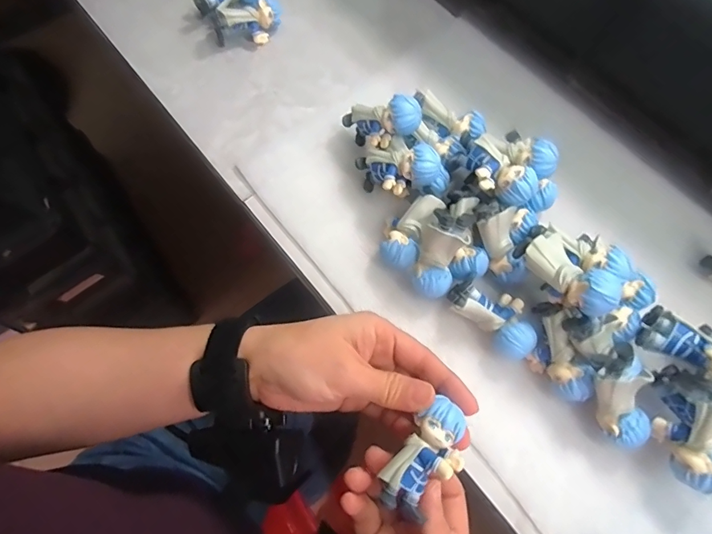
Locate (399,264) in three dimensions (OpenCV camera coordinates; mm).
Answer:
(30, -3, 304)

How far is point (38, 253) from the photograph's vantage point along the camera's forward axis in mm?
537

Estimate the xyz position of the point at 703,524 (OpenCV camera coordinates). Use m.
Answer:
(0.211, 0.155, 0.281)

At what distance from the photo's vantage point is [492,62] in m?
0.379

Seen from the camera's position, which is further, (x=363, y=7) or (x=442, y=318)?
(x=363, y=7)

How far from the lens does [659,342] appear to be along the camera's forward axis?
11.04 inches

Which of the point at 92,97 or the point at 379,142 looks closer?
the point at 379,142

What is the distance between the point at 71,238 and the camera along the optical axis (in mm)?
563

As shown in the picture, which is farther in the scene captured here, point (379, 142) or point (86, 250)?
point (86, 250)

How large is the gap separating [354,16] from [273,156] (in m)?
0.173

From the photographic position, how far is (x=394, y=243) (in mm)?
302

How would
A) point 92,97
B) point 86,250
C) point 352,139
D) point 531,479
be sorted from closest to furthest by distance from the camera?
point 531,479 → point 352,139 → point 86,250 → point 92,97

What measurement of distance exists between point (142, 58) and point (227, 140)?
0.126m

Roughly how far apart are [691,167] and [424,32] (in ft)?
0.815

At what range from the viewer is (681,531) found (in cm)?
28.0

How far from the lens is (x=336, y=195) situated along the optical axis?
33.9cm

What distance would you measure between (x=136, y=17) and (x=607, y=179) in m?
0.454

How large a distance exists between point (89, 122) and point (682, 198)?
142.0 centimetres

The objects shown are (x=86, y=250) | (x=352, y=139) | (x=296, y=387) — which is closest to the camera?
(x=296, y=387)

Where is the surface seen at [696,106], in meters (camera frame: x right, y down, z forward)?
(0.256, -0.122, 0.328)

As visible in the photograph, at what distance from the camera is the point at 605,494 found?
284mm

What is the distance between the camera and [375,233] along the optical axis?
334 mm

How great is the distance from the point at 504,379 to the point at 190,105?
13.08 inches
